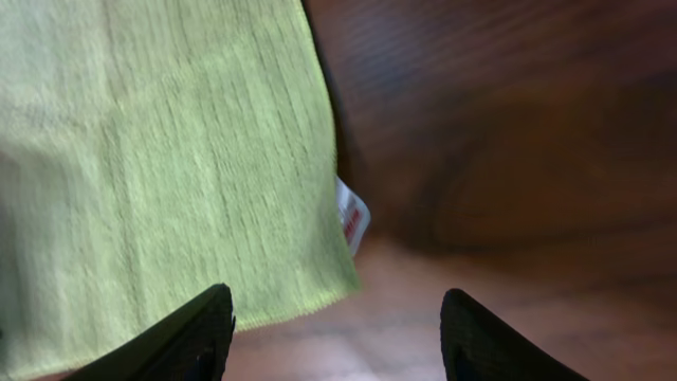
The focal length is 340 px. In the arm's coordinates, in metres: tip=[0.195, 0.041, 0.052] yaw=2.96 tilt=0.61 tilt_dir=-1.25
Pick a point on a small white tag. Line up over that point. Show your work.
Small white tag: at (353, 212)
Going straight down, the gripper lands at: (381, 279)
Offset right in the image: about -0.013 m
Offset up in the image: about 0.031 m
Image right, in the arm's axes = (cos(yaw), sin(yaw)) = (cos(2.96), sin(2.96)) = (-0.984, 0.181)
Image up, in the arm's axes = (-sin(yaw), cos(yaw)) = (-0.181, -0.984)
Move = offset right * image right + offset up * image up = -0.013 * (-0.984, 0.181) + 0.031 * (-0.181, -0.984) = (0.007, -0.033) m
New position = tip + move = (0.195, 0.041) + (0.007, -0.033) = (0.202, 0.008) m
Length of the move = sqrt(0.007^2 + (-0.033)^2) = 0.034 m
Already lined up (within 0.02 m)? 0.034 >= 0.02, so no
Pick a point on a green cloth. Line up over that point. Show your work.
Green cloth: at (167, 173)
Going straight down, the gripper lands at: (381, 279)
Offset right in the image: about -0.127 m
Offset up in the image: about 0.054 m
Image right, in the arm's axes = (cos(yaw), sin(yaw)) = (cos(2.96), sin(2.96)) = (-0.984, 0.181)
Image up, in the arm's axes = (-sin(yaw), cos(yaw)) = (-0.181, -0.984)
Move = offset right * image right + offset up * image up = -0.127 * (-0.984, 0.181) + 0.054 * (-0.181, -0.984) = (0.115, -0.076) m
New position = tip + move = (0.195, 0.041) + (0.115, -0.076) = (0.310, -0.035) m
Length of the move = sqrt(0.115^2 + (-0.076)^2) = 0.138 m
Already lined up (within 0.02 m)? 0.138 >= 0.02, so no
